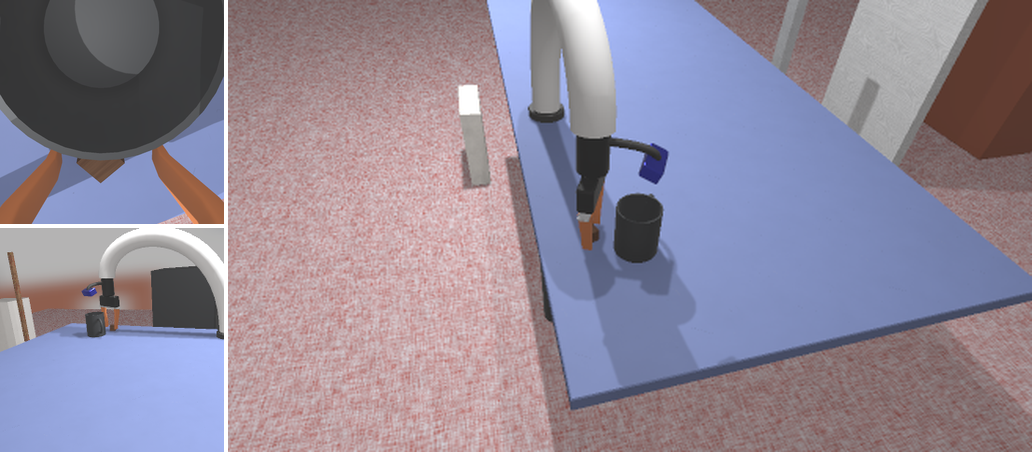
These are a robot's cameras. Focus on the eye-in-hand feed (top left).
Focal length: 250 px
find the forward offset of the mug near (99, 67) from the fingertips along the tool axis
0.008 m
